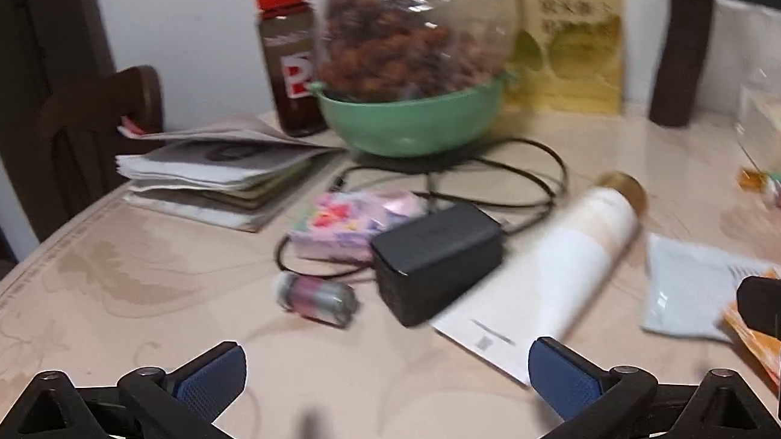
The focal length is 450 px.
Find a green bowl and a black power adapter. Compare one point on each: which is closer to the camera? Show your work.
Green bowl: at (406, 128), depth ≈ 35.1 cm
Black power adapter: at (432, 258), depth ≈ 22.4 cm
Depths: 22.4 < 35.1
Closer to the camera: black power adapter
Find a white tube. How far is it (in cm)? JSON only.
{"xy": [543, 288], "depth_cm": 21.6}
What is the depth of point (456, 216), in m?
0.249
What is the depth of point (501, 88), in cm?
37.5
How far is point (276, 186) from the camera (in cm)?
36.6
